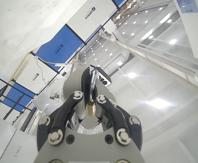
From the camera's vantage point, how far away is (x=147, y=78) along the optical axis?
679.6cm

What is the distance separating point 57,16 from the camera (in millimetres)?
294

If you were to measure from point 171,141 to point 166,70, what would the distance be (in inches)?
153.12

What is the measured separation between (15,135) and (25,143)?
5.2 centimetres

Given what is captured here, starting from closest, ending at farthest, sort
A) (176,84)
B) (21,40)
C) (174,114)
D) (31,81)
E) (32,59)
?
(21,40)
(32,59)
(31,81)
(174,114)
(176,84)

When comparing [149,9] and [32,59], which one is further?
[149,9]

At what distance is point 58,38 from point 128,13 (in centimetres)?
1365.4

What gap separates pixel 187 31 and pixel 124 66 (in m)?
6.25

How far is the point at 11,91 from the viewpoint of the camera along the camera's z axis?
364.7 cm

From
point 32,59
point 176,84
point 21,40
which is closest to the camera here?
point 21,40

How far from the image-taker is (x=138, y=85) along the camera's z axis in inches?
280.97

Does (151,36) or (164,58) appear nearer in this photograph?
(164,58)

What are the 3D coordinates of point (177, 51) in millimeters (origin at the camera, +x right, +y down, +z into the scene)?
(5282, -2028, 6142)

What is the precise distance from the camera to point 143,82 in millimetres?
6895

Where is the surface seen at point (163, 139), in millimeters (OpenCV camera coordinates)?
(3457, 3120, 5055)

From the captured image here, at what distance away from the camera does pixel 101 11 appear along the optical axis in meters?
2.38

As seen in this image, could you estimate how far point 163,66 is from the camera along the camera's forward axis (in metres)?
5.71

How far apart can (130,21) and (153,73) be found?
28.413 feet

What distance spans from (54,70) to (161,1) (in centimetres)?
1315.6

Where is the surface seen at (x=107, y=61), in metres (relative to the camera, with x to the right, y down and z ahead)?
(1.048, -2.520, 11.533)

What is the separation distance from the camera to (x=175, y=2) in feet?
7.97

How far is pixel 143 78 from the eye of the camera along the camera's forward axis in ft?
23.17

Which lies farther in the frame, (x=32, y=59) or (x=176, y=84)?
(x=176, y=84)
